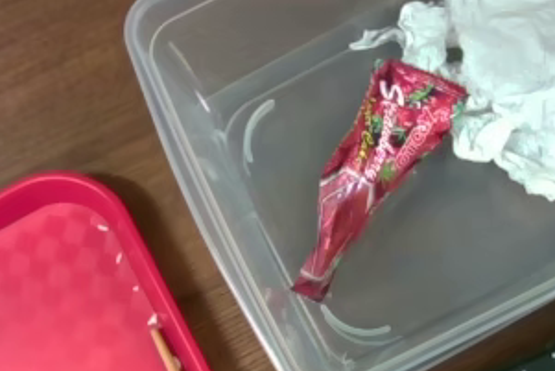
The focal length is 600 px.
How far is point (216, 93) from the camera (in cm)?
33.3
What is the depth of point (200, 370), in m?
0.303
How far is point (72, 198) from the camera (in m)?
0.334
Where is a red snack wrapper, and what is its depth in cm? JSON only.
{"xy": [413, 100], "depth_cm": 31.7}
